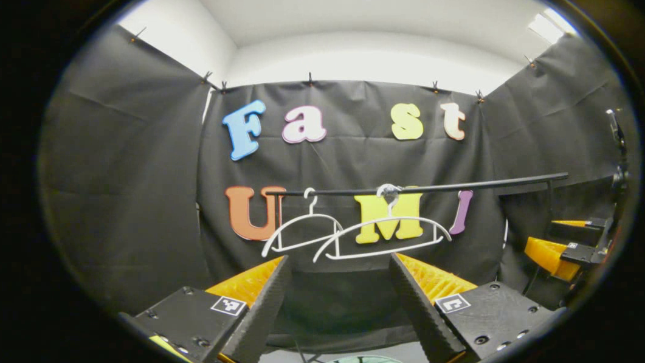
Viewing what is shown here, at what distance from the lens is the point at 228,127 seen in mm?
890

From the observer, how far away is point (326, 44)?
1.51 meters

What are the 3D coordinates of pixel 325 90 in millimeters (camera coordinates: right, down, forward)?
(6, -537, 909)

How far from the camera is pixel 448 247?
0.81 meters

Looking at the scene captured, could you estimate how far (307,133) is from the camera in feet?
2.90

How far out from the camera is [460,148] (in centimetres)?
85.2

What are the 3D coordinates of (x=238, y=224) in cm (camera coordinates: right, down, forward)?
(-39.3, 22.8, 82.7)

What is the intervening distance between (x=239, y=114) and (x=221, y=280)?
0.98 m

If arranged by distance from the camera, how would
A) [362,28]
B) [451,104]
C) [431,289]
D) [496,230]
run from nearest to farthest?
1. [431,289]
2. [496,230]
3. [451,104]
4. [362,28]

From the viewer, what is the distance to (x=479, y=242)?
723 millimetres

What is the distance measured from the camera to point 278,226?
0.84 metres

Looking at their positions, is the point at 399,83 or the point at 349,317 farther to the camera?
the point at 399,83

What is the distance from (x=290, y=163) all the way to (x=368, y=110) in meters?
0.48

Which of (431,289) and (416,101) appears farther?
(416,101)

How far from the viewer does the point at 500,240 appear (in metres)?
0.65

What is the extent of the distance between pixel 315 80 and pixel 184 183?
895 millimetres

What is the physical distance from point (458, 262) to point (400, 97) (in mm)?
1066

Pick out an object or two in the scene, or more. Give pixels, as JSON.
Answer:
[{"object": "black rail", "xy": [428, 188]}]
